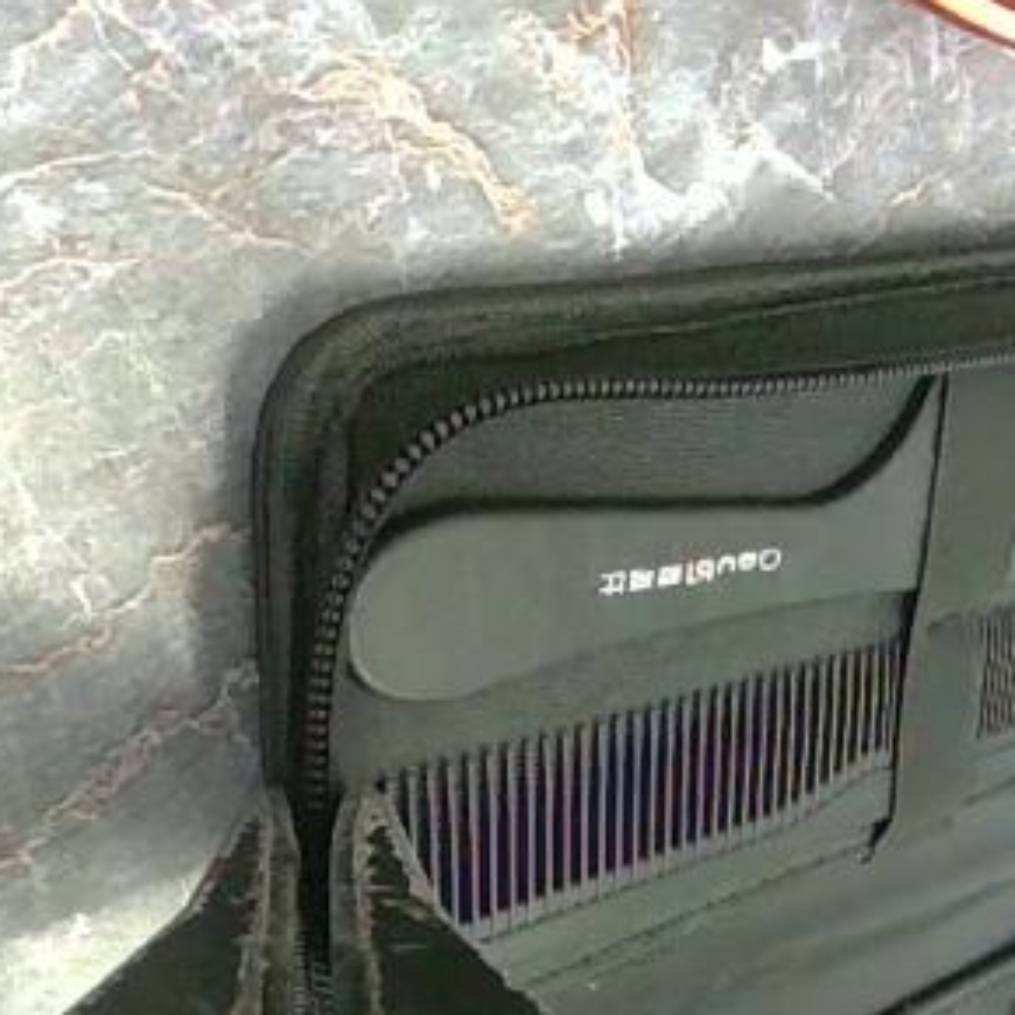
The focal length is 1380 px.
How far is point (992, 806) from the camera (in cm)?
22.2
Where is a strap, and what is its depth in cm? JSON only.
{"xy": [988, 425], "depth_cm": 18.7}
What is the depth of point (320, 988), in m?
0.093
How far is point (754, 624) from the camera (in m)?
0.176
